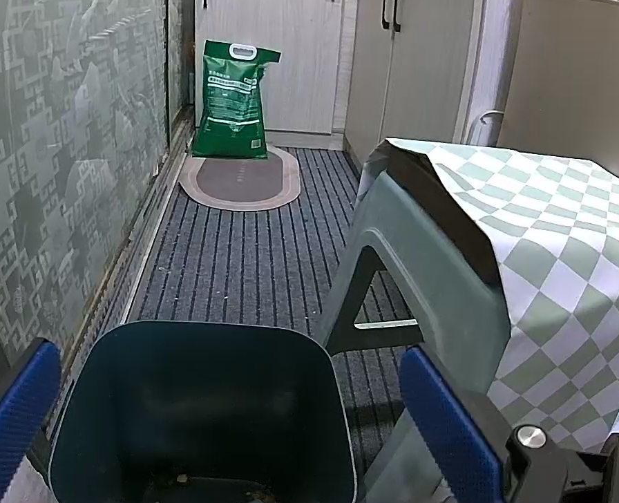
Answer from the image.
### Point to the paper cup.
The camera can't see the paper cup from here.

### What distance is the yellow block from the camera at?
I don't see any yellow block in this image.

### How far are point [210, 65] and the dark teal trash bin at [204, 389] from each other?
Around 1.219 m

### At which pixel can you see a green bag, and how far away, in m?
[235, 99], 1.381 m

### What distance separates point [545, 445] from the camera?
Around 0.072 m

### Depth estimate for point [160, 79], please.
Around 0.932 m

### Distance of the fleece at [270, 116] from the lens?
I can't tell, because I don't see any fleece.

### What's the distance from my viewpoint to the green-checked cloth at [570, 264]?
Around 0.240 m

